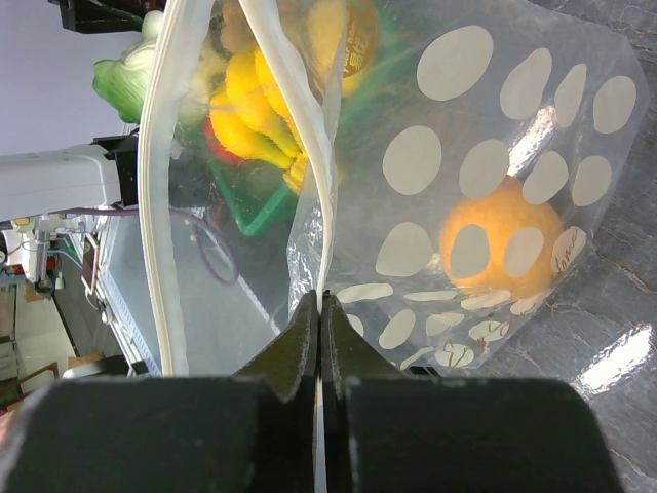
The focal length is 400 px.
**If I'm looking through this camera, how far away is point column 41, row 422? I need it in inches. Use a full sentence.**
Point column 41, row 422 appears at a camera distance of 1.3 in.

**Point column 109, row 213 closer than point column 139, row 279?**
yes

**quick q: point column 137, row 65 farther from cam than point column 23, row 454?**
yes

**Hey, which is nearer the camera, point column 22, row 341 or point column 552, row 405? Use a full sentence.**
In this photo, of point column 22, row 341 and point column 552, row 405, the one closer to the camera is point column 552, row 405.

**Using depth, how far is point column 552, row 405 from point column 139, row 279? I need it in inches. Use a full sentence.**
Between point column 552, row 405 and point column 139, row 279, the distance is 33.3 in.

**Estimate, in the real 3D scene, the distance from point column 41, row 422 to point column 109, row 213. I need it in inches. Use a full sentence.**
distance from point column 41, row 422 to point column 109, row 213 is roughly 18.8 in

